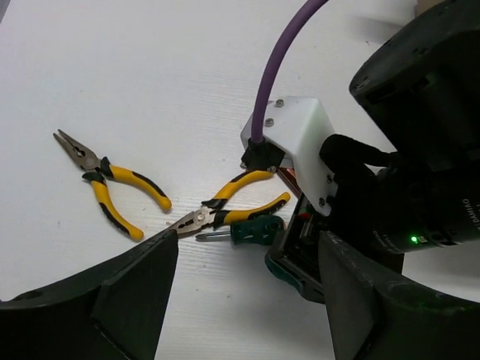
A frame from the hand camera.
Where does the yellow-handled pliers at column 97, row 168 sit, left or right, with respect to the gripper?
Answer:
left
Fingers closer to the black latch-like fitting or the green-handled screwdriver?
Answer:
the black latch-like fitting
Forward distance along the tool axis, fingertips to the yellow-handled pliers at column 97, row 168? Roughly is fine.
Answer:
around 18 cm
